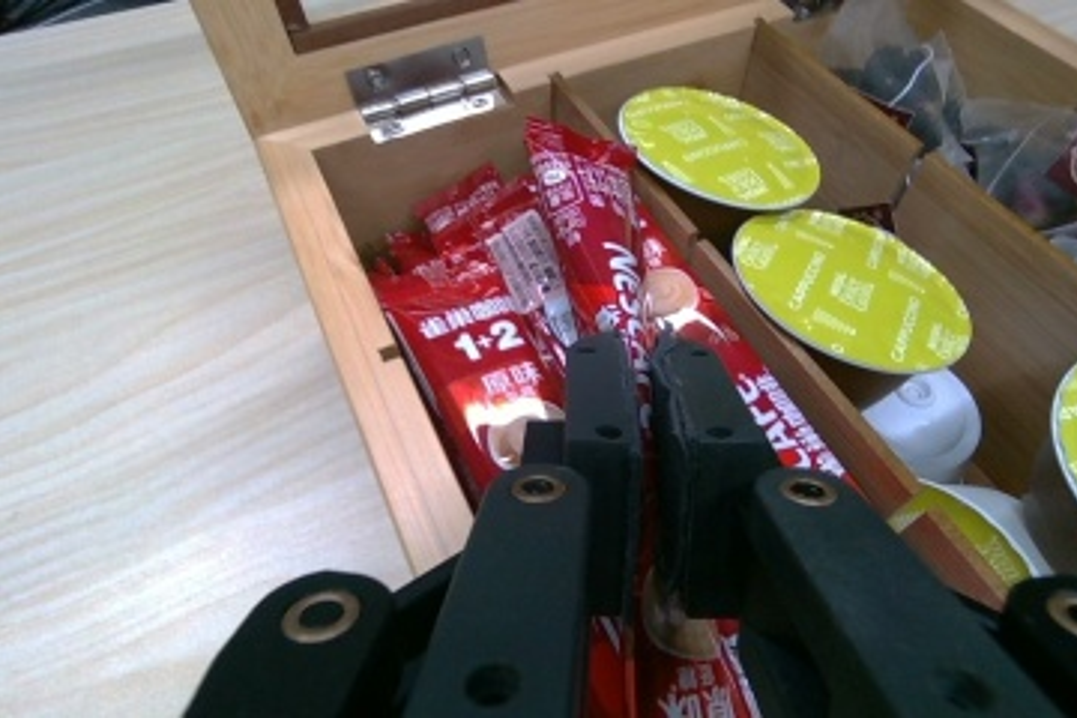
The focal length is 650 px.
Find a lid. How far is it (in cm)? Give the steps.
Position in the image: (845, 288)
Edges: (738, 233), (965, 347)
Size in the image = √((965 - 738)² + (347 - 233)²) = 254 px
True size ≈ 5.2 cm
Depth = focal length × true size / size in the image = 650 × 5.2 / 254 = 13.3 cm
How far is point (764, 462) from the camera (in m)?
0.078
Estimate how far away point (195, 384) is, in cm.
20.7
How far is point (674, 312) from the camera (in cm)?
12.9
